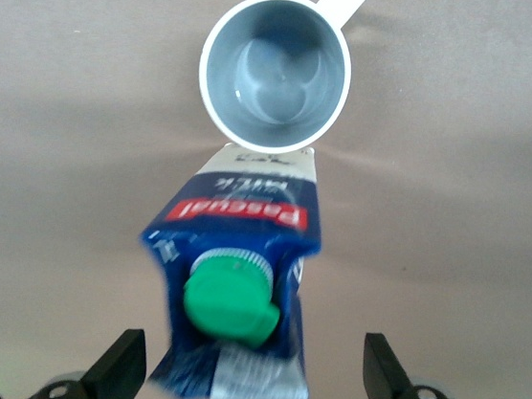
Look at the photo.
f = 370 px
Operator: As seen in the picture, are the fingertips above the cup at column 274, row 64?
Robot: no
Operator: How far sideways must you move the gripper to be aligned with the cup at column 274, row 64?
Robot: 0.7 centimeters to the right
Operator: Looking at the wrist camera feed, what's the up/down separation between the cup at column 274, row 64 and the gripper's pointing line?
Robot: 16.2 centimeters up
